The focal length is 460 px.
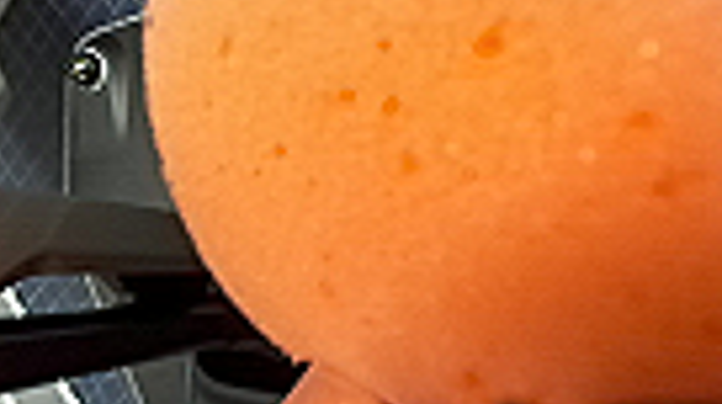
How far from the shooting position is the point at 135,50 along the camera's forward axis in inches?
20.95

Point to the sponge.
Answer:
[491, 167]

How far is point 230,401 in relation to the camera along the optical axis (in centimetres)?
46.0

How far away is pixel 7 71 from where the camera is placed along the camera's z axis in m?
1.033

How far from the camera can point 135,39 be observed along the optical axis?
21.02 inches

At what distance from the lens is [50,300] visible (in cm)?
93.2

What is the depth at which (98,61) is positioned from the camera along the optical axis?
0.544m
